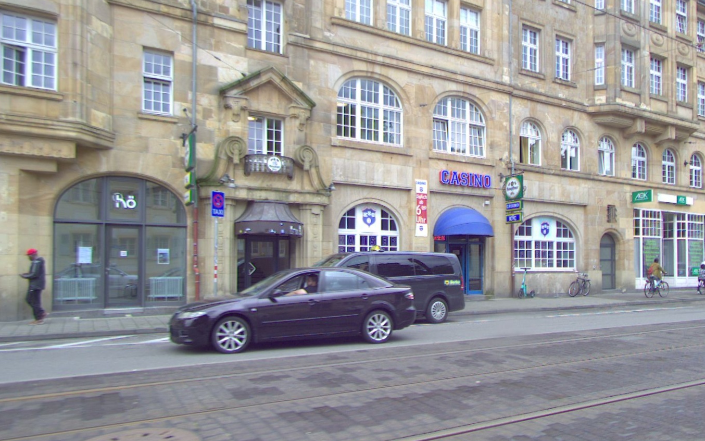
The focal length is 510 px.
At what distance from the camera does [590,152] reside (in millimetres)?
24199

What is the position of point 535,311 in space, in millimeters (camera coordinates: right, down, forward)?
(5487, 2613, 14964)

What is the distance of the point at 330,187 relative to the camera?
17.8 m

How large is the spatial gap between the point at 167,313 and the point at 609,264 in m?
21.0

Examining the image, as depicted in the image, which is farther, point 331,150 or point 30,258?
point 331,150

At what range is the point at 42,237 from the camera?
13749 millimetres

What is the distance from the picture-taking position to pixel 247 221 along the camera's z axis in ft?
50.2

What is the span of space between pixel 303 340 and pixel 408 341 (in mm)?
2064

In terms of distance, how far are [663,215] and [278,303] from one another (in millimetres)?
26491

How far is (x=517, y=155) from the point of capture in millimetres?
24288

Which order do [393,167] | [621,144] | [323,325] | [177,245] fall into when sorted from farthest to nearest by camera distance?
[621,144], [393,167], [177,245], [323,325]

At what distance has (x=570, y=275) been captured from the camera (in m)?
22.4

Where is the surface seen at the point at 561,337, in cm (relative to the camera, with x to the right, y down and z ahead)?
(369, 198, 880)

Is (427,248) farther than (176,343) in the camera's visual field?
Yes

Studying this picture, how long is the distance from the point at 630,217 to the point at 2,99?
1022 inches

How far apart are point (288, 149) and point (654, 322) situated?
11.5 m

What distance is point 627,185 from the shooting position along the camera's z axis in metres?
25.2

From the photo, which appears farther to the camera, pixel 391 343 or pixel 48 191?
pixel 48 191

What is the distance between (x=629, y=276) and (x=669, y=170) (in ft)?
23.0

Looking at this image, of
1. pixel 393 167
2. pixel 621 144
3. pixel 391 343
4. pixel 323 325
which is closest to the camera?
pixel 391 343

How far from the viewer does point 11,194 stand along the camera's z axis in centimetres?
1319

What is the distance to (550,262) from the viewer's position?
22991 mm

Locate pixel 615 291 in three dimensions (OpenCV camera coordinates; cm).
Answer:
(1202, 308, 2267)
